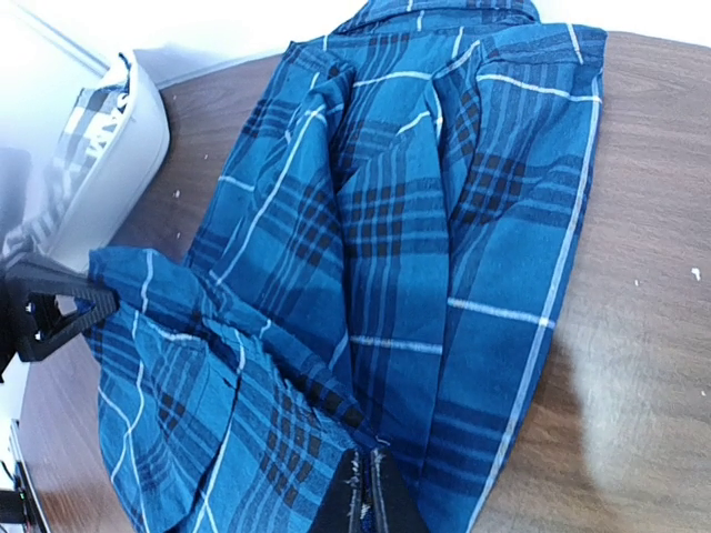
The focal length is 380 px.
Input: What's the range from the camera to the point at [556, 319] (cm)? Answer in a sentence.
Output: Along the camera's viewing axis, the point at [556, 319] is 14.8 centimeters out.
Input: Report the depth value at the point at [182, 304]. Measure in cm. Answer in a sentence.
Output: The estimated depth of the point at [182, 304] from the camera is 20.9 centimeters.
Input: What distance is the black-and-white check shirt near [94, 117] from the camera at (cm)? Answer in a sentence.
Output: The black-and-white check shirt near [94, 117] is at a depth of 38.9 centimeters.
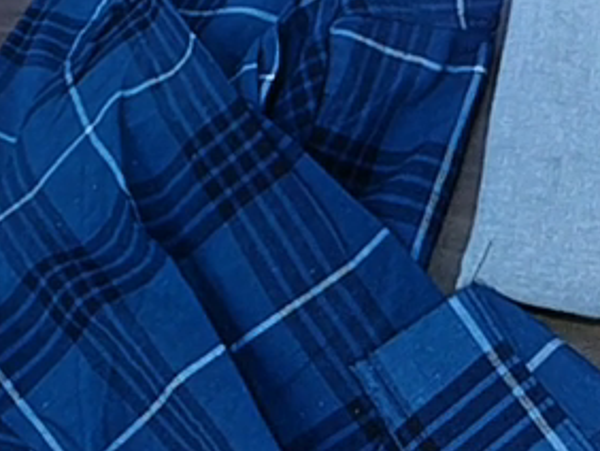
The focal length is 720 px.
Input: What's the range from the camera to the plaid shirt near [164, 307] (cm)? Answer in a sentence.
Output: Along the camera's viewing axis, the plaid shirt near [164, 307] is 27.3 centimeters out.
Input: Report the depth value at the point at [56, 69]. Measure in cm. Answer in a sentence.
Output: The estimated depth of the point at [56, 69] from the camera is 36.3 centimeters.
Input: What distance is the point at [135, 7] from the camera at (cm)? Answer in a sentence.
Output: The point at [135, 7] is at a depth of 35.6 centimeters.
